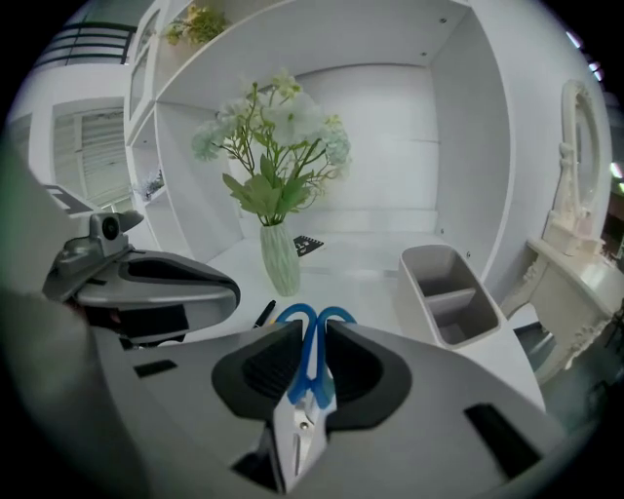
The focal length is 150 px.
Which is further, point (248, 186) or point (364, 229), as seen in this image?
point (364, 229)

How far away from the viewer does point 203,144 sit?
106 mm

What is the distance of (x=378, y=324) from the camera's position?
0.590 ft

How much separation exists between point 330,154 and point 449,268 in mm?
219

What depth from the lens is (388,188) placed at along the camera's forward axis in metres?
0.38

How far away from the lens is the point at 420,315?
119 mm

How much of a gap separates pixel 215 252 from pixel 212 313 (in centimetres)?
46.1

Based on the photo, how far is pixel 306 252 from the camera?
1.116ft

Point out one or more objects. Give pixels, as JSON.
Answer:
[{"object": "bin", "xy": [416, 279]}]

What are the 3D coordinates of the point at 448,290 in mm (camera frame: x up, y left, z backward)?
(-62, -200, -171)

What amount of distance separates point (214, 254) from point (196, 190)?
0.22 meters

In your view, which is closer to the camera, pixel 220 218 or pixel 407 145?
pixel 407 145

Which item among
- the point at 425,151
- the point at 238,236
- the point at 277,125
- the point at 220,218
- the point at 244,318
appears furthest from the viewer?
the point at 238,236

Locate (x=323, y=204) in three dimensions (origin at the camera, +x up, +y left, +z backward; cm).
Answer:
(14.4, -2.8, -45.1)

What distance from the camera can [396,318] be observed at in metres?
0.18

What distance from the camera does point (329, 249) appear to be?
1.199 feet

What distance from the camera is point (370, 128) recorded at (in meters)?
0.32

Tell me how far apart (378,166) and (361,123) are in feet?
0.42
